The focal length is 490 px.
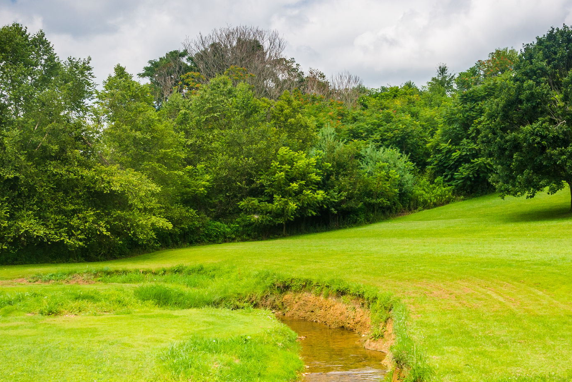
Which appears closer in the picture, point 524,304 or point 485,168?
point 524,304

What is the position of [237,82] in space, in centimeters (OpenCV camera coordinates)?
(-706, -1642, 7697)

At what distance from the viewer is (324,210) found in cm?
5993

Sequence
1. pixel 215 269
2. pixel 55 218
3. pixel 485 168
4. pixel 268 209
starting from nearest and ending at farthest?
pixel 215 269, pixel 55 218, pixel 268 209, pixel 485 168

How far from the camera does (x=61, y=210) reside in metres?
36.6

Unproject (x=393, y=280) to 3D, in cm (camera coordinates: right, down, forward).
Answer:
(480, 396, 2128)

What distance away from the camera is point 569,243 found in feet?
84.0

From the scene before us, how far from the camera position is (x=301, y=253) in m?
33.5

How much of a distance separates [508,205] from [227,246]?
3158 cm

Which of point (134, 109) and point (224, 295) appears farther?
point (134, 109)

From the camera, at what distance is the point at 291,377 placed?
13.9 metres

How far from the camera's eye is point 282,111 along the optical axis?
5998 cm

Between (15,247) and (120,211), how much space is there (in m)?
7.16

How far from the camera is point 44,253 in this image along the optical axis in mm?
38636

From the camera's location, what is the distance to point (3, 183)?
117 feet

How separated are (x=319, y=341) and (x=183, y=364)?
7.54m

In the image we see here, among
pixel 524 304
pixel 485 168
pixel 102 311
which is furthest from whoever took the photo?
pixel 485 168

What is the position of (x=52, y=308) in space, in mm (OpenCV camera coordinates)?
(-8930, 4573, 20054)

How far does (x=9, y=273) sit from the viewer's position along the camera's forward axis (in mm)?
30085

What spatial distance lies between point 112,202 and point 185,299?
731 inches

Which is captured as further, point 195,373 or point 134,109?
point 134,109

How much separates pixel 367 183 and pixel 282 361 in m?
46.6

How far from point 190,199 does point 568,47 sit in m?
49.2
